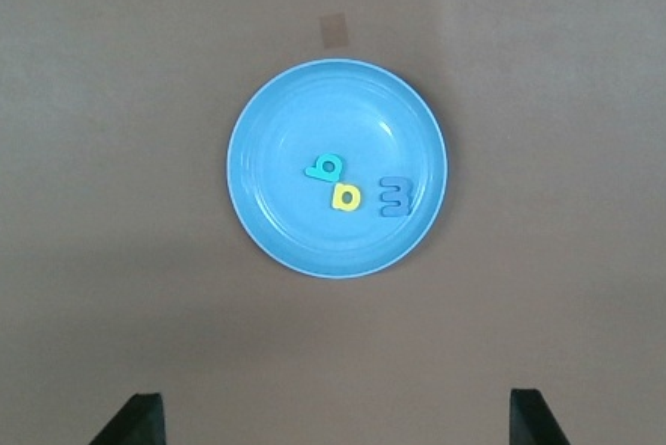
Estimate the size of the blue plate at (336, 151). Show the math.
Actual size ≈ 20.0 cm
Opposite edges: (259, 246), (415, 90)
Size in the image = √((415 - 259)² + (246 - 90)²) = 221 px
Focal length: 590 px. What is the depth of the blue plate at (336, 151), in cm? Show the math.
Depth = focal length × actual size / size in the image = 590 × 20.0 / 221 = 53.4 cm
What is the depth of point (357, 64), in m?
0.52
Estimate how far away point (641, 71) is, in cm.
54.3
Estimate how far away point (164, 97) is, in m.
0.55
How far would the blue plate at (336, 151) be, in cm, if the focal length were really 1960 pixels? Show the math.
Depth = focal length × actual size / size in the image = 1960 × 20.0 / 221 = 177.4 cm
